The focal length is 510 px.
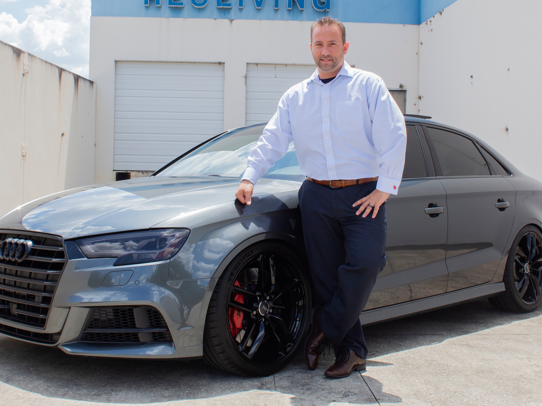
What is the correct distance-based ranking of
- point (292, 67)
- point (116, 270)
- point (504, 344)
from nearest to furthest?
point (116, 270), point (504, 344), point (292, 67)

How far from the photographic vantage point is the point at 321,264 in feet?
8.90

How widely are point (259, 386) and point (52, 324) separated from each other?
1.03m

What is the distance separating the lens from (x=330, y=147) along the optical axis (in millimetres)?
2668

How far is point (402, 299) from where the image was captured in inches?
126

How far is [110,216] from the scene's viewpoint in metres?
2.43

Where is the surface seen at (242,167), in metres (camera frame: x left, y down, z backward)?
(0.19, -0.23, -3.31)

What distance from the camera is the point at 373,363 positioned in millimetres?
2950

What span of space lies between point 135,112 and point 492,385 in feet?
36.6

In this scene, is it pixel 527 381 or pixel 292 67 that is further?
pixel 292 67

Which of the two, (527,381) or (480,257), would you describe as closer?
(527,381)

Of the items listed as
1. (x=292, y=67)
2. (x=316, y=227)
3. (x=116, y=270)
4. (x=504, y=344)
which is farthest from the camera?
(x=292, y=67)

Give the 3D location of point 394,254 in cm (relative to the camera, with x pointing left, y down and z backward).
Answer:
(-74, 31, -307)

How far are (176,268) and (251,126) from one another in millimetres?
1802

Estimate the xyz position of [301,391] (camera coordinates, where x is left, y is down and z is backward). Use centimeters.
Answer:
(-15, 92, -248)

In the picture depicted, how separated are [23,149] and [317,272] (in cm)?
805

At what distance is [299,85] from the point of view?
9.59ft

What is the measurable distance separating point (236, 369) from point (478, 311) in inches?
102

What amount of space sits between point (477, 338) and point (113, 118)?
10.7 meters

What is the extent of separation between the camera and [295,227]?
2795 mm

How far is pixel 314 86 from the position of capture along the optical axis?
9.19ft

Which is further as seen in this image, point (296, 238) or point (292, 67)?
point (292, 67)

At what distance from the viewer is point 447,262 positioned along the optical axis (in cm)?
344
